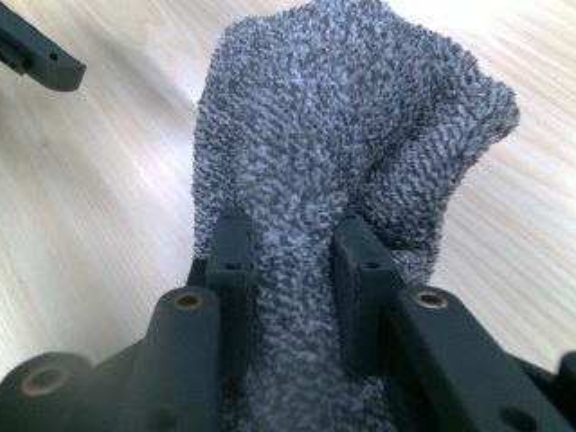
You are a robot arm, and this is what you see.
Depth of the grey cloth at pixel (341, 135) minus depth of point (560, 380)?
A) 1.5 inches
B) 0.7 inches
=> A)
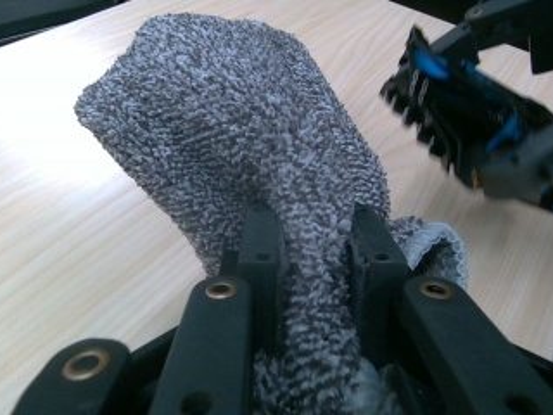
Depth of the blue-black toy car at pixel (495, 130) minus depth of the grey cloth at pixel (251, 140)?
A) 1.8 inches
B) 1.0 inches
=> A)
